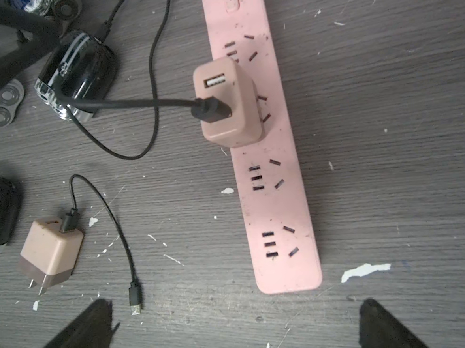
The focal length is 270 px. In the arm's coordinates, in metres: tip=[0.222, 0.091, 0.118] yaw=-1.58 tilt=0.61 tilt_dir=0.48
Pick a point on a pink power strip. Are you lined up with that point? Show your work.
Pink power strip: pixel (264, 175)
Spot straight below the gripper: (284, 253)
Error right in the image ~ -0.014 m
Error up in the image ~ 0.047 m
Image right, in the arm's axes = (cos(yaw), sin(yaw)) = (cos(-1.58), sin(-1.58)) = (-0.009, -1.000)
Image up, in the arm's axes = (-sin(yaw), cos(yaw)) = (1.000, -0.009)
Move = error right * image right + error up * image up = -0.014 * (-0.009, -1.000) + 0.047 * (1.000, -0.009) = (0.047, 0.014) m
New position = tip + move = (0.222, 0.091) + (0.047, 0.014) = (0.269, 0.105) m
Distance to move = sqrt(0.047**2 + 0.014**2) = 0.049 m
Lined up (within 0.02 m)? 0.049 >= 0.02, so no
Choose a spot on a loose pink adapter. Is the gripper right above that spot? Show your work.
Loose pink adapter: pixel (50, 250)
Spot straight below the gripper: (284, 253)
Error right in the image ~ -0.205 m
Error up in the image ~ -0.015 m
Image right, in the arm's axes = (cos(yaw), sin(yaw)) = (cos(-1.58), sin(-1.58)) = (-0.009, -1.000)
Image up, in the arm's axes = (-sin(yaw), cos(yaw)) = (1.000, -0.009)
Move = error right * image right + error up * image up = -0.205 * (-0.009, -1.000) + (-0.015) * (1.000, -0.009) = (-0.013, 0.205) m
New position = tip + move = (0.222, 0.091) + (-0.013, 0.205) = (0.209, 0.296) m
Distance to move = sqrt((-0.013)**2 + 0.205**2) = 0.205 m
Lined up (within 0.02 m)? 0.205 >= 0.02, so no
